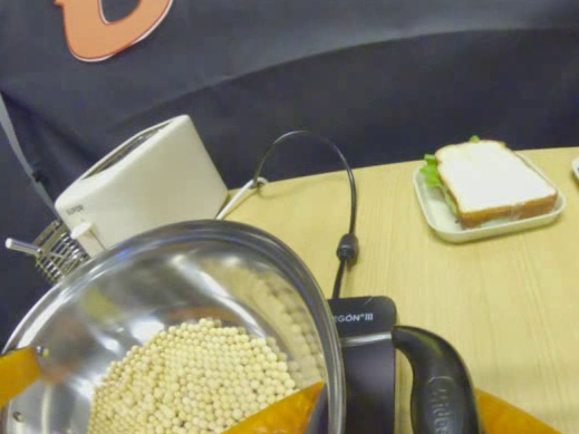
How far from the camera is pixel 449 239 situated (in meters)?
0.289

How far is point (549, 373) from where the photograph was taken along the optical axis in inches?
6.06

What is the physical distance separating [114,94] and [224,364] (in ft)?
2.247

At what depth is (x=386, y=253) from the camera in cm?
31.2

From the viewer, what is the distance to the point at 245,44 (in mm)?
524

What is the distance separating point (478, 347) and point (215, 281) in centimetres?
18.3

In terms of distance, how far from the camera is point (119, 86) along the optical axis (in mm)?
636

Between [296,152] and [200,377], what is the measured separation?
479 mm

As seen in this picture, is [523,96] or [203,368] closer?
[203,368]

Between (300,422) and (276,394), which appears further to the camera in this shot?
(276,394)

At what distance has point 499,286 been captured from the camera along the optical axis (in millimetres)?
231

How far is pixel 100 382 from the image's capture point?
8.96 inches

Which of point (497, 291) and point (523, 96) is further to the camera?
point (523, 96)

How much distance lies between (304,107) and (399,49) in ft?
0.606

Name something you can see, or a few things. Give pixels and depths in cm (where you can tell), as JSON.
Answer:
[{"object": "black cable", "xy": [347, 247]}, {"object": "sandwich plate", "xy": [489, 192]}, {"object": "black induction cooktop", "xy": [367, 365]}, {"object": "pot", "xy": [160, 298], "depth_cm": 25.5}]

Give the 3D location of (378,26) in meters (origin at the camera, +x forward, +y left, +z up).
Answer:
(0.453, -0.109, 0.326)

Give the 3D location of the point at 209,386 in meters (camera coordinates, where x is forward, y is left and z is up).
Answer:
(0.194, 0.056, -0.114)

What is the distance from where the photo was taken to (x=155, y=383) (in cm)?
20.6
